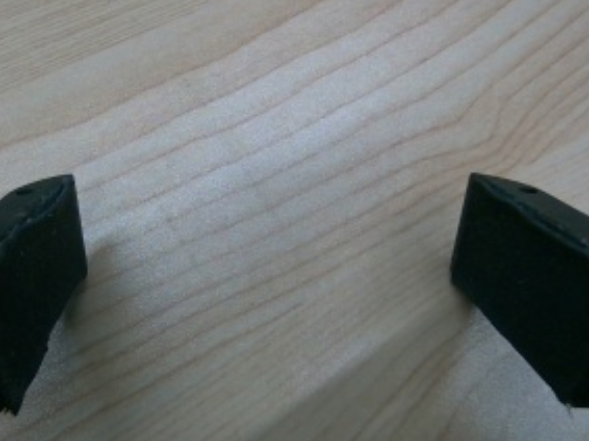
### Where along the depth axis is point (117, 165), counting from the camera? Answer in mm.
106 millimetres

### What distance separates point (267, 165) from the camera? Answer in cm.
11.1 centimetres

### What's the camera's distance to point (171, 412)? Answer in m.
0.087 metres

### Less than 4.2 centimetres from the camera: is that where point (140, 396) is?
no

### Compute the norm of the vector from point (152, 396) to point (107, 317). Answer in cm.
1.9 centimetres

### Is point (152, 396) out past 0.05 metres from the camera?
yes

